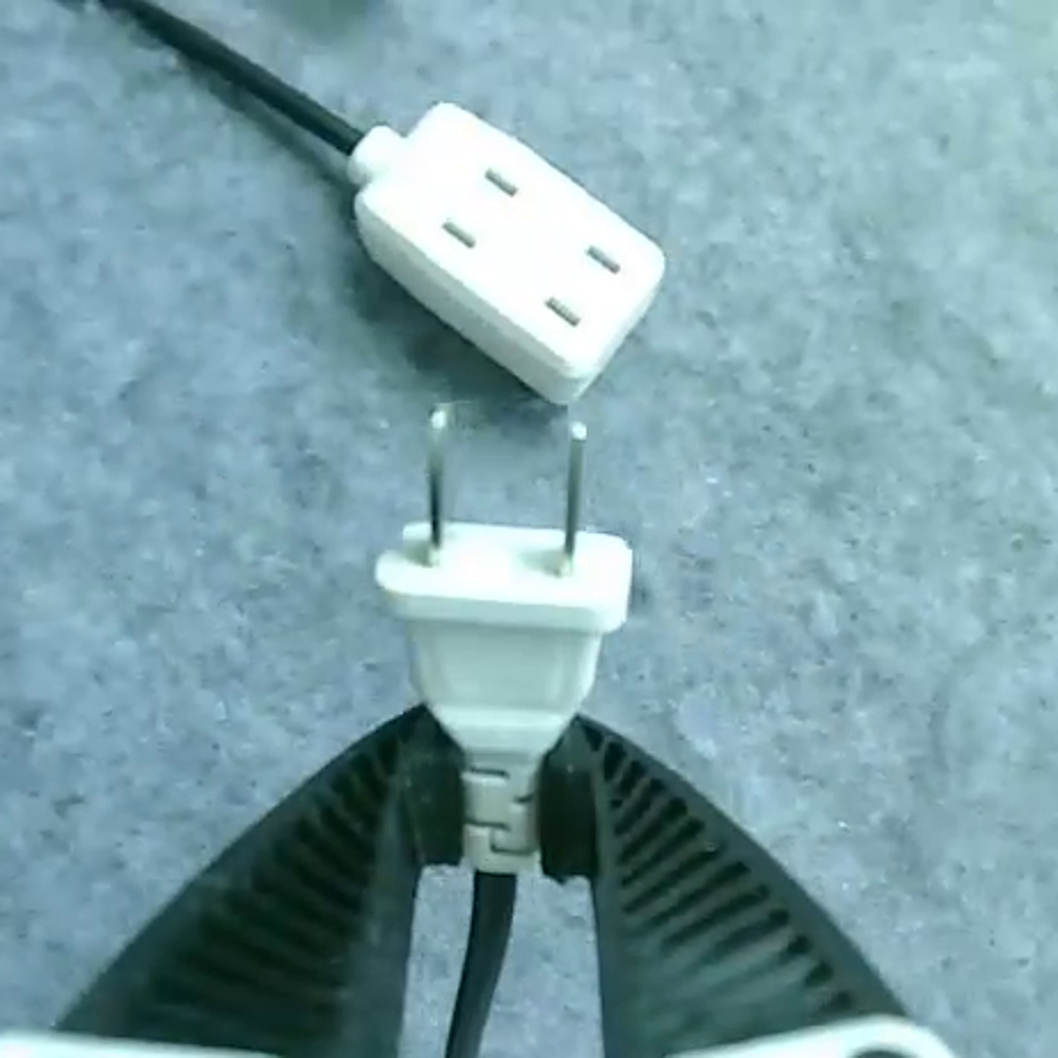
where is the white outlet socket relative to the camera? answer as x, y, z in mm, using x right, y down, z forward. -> [-12, -50, 173]
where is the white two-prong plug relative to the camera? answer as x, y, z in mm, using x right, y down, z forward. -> [-7, 5, 110]
